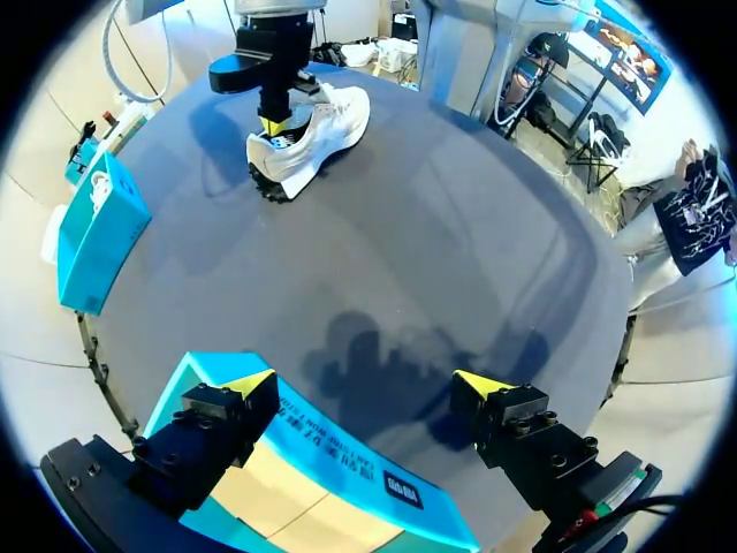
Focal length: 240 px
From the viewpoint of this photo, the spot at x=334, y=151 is 384 millimetres away.
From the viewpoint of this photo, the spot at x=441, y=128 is 418 millimetres away.
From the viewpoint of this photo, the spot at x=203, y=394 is 62 millimetres away.
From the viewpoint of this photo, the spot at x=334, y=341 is 315 millimetres away.
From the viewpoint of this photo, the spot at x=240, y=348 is 311 millimetres away.
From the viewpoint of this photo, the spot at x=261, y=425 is 80 millimetres away.
